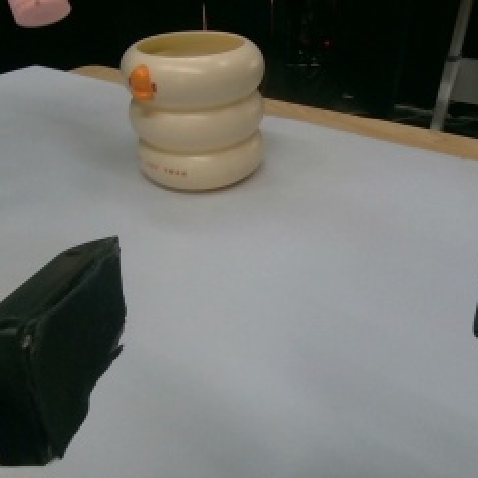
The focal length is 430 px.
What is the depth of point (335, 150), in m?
0.39
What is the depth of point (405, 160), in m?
0.38
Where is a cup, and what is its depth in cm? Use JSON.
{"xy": [194, 70], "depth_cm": 28.0}
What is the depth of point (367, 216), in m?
0.30
